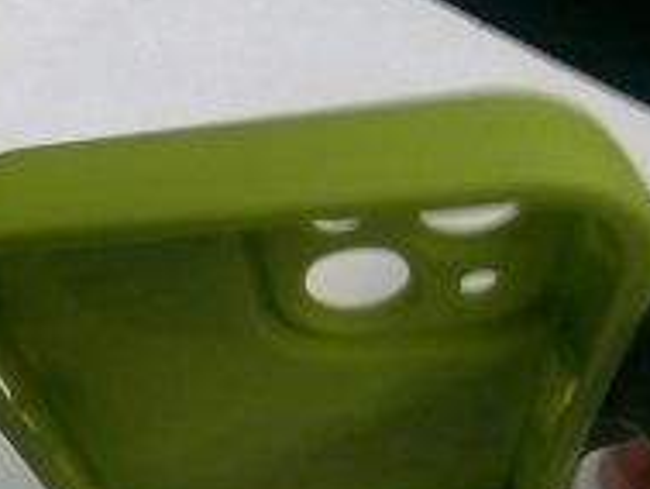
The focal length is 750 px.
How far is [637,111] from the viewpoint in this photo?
0.446 metres

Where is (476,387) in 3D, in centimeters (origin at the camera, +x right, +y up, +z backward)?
(1.8, -1.8, -9.9)

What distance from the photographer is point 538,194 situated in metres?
0.070

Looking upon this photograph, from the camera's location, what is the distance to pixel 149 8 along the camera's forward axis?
367 mm

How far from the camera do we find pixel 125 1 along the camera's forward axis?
0.364 m

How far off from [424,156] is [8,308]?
4.9 centimetres

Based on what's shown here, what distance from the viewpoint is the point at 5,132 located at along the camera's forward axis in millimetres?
285

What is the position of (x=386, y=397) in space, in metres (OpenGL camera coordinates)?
(0.007, -0.019, -0.099)

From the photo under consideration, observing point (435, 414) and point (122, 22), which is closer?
point (435, 414)

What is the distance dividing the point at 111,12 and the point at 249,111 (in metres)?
0.091

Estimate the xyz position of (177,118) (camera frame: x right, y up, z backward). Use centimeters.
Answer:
(-6.6, 5.6, -32.3)

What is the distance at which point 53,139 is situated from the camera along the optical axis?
291mm

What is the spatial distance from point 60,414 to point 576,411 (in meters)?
0.063

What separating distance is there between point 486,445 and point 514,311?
0.025 metres

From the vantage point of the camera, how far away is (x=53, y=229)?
6.7 centimetres

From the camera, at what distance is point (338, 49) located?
0.396 metres

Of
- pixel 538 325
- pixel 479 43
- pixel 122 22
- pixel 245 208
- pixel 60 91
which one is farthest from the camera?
pixel 479 43

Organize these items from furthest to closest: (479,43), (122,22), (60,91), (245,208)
(479,43) > (122,22) > (60,91) > (245,208)

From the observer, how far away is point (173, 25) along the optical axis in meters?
0.364

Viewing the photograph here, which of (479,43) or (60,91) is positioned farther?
(479,43)

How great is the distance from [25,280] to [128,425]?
29 mm

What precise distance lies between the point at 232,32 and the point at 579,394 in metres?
0.321
